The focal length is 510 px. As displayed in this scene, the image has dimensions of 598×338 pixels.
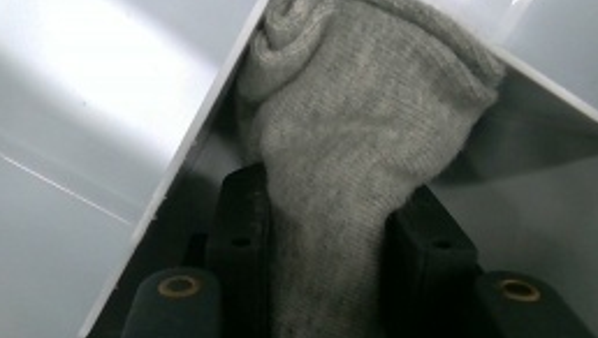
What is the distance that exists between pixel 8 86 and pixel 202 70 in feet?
0.156

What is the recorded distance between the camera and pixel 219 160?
0.115 meters

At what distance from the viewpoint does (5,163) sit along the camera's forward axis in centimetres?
12.2

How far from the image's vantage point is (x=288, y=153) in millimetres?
84

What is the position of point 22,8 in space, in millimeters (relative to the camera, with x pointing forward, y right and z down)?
(117, -65, -38)

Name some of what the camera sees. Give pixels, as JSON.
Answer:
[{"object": "grey sock", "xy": [344, 167]}]

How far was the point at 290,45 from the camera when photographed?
79 mm

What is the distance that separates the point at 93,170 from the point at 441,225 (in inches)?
3.49

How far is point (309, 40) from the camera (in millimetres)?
79

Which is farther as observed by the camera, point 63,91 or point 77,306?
point 63,91

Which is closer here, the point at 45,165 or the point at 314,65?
the point at 314,65

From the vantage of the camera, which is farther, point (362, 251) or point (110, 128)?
point (110, 128)

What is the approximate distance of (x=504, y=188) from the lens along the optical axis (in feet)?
0.336

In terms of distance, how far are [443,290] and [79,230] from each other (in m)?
0.084

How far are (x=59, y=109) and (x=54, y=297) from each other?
0.051m

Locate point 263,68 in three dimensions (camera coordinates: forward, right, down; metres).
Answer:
(0.081, -0.006, -0.016)

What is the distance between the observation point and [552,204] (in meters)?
0.088

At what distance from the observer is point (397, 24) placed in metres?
0.077
